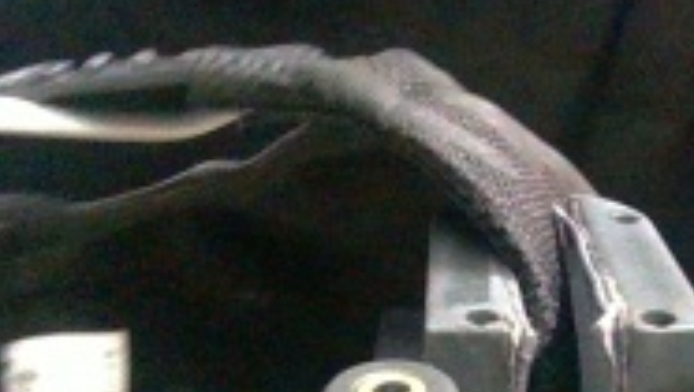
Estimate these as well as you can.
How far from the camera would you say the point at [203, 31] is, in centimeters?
roughly 139.0 centimeters
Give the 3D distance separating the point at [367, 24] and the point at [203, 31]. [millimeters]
roughly 277 millimeters
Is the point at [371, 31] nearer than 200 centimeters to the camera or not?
yes
